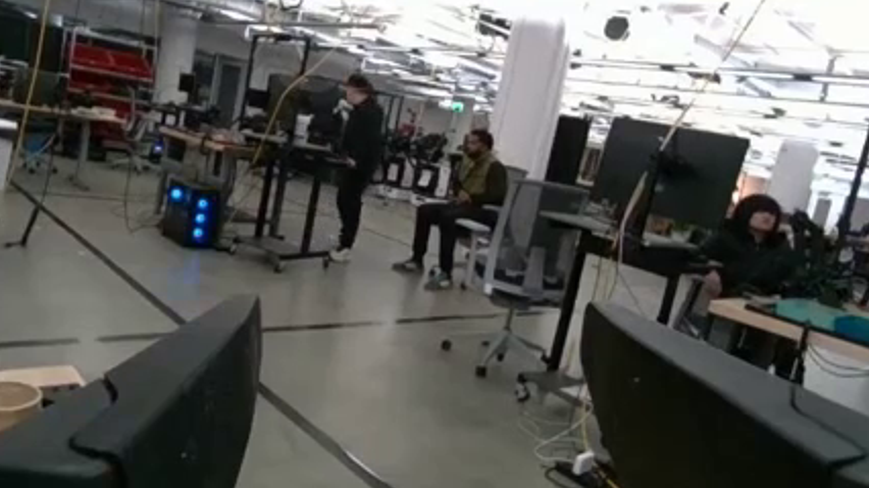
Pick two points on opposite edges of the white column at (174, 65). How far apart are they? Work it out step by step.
Actual size ≈ 74.8 cm
Opposite edges: (170, 100), (182, 11)
Size in the image = √((182 − 170)² + (100 − 11)²) = 90 px
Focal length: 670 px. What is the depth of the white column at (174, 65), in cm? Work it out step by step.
Depth = focal length × actual size / size in the image = 670 × 74.8 / 90 = 556.8 cm
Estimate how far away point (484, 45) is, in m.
5.684
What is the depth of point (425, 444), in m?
2.851
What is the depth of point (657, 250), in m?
3.139
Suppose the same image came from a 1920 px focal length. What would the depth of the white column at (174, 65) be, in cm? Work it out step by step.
Depth = focal length × actual size / size in the image = 1920 × 74.8 / 90 = 1595.7 cm
